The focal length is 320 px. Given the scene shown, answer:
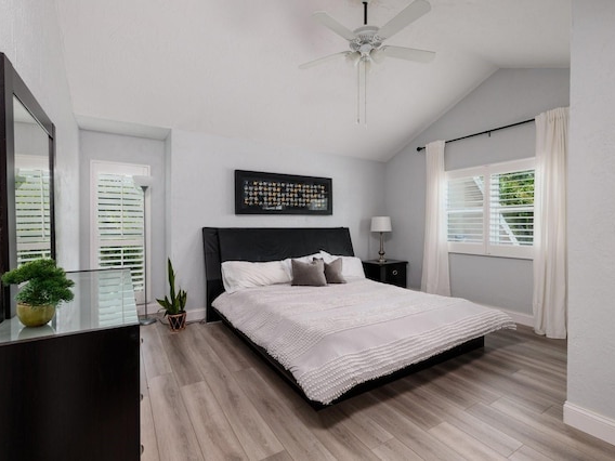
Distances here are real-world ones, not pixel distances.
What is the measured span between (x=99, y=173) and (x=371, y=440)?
4.09 meters

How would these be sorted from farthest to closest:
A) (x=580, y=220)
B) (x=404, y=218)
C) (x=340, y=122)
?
(x=404, y=218), (x=340, y=122), (x=580, y=220)

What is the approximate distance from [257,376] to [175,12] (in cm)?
305

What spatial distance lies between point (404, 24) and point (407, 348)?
2282mm

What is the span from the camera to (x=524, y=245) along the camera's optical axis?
3.79 metres

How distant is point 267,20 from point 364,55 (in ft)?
3.10

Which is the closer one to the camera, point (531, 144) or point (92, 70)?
point (92, 70)

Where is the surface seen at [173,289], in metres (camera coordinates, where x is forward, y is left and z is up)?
(3.57, 1.51, -0.67)

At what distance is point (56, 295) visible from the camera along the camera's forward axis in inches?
41.1

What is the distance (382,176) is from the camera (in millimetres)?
5733

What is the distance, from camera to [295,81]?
3.56 m

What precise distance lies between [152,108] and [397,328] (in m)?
3.39

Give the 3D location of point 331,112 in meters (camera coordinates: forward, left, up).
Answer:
(4.17, -0.32, 1.57)

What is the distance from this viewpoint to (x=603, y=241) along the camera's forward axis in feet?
5.89

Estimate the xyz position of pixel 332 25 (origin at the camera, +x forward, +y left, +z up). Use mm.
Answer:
(2228, -180, 1449)

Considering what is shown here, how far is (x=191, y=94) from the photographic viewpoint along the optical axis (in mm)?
3465

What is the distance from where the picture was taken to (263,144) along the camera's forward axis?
449 centimetres

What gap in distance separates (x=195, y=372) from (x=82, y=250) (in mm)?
2356

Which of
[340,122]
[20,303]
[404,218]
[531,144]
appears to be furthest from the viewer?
[404,218]

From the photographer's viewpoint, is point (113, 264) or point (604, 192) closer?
point (604, 192)

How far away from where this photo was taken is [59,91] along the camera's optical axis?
242cm

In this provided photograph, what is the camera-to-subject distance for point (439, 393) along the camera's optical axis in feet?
7.54

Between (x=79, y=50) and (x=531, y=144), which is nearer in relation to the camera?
(x=79, y=50)
